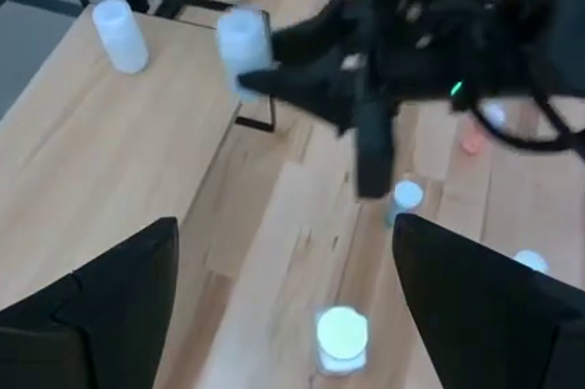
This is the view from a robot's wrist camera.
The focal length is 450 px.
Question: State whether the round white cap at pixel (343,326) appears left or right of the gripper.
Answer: Right

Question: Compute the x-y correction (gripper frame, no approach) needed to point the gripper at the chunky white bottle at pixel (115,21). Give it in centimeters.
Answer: Left 11.6 centimetres, up 3.6 centimetres

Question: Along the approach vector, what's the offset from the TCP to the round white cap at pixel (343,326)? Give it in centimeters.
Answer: 18.7 centimetres

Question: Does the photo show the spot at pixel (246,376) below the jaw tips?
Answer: Yes

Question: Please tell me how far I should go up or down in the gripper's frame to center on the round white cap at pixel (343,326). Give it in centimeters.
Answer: Down 18.7 centimetres

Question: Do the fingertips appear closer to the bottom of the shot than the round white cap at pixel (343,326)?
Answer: No

